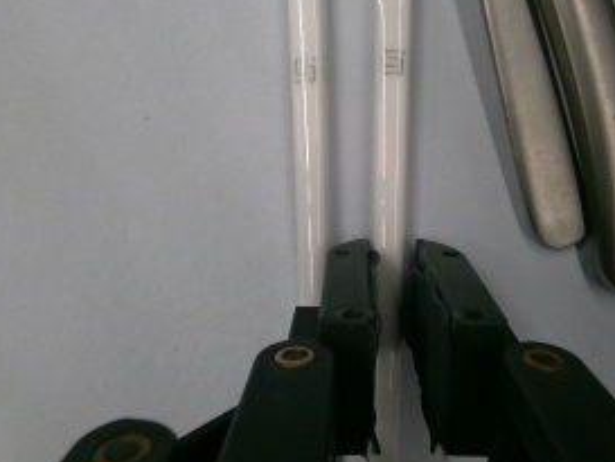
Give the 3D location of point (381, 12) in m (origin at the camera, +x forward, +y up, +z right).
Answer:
(0.100, 0.045, 0.015)

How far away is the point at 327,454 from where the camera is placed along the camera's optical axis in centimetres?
4.9

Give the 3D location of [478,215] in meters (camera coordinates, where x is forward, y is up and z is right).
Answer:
(0.101, 0.003, 0.036)

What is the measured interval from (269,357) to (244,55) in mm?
65

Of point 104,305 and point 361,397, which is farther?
point 104,305

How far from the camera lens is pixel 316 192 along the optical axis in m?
0.103

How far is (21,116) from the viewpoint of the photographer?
107 millimetres

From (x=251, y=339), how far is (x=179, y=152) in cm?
4.2

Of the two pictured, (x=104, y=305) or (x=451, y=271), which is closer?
(x=451, y=271)

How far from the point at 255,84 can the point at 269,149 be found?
0.014m

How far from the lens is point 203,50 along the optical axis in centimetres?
10.3

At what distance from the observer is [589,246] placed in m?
0.100

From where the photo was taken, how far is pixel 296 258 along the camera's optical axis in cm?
10.4

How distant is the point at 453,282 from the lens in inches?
2.91

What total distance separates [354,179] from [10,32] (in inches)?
3.05

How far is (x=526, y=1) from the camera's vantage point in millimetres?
96

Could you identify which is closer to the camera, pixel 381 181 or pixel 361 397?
pixel 361 397

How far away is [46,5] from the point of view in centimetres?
10.5

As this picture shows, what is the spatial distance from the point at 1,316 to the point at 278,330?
0.197 feet

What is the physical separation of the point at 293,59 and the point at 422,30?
0.027 metres

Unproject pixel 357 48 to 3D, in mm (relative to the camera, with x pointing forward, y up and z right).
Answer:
(101, 38, 10)
